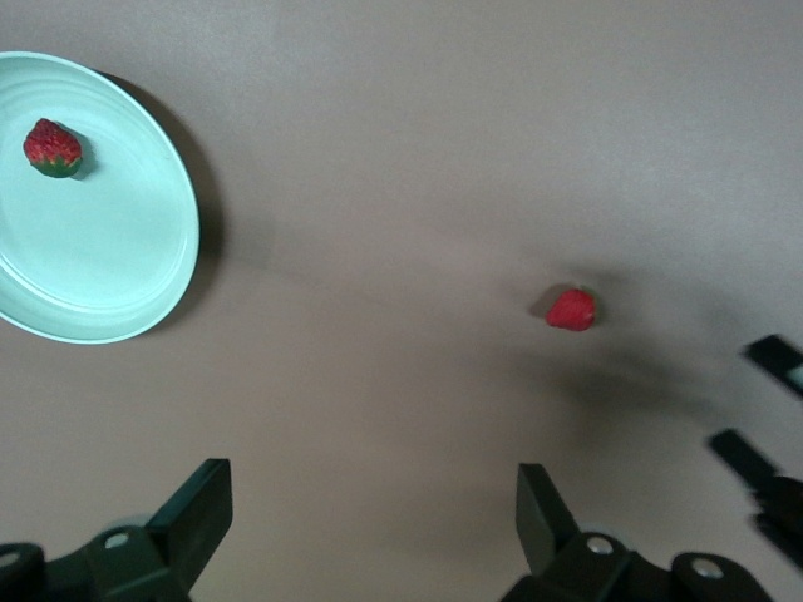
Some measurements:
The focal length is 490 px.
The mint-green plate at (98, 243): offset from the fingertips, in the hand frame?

22.0cm to the left; 9.1cm up; 20.6cm forward

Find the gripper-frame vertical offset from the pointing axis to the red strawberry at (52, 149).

15.1cm up

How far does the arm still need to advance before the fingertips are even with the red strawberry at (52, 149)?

16.3cm

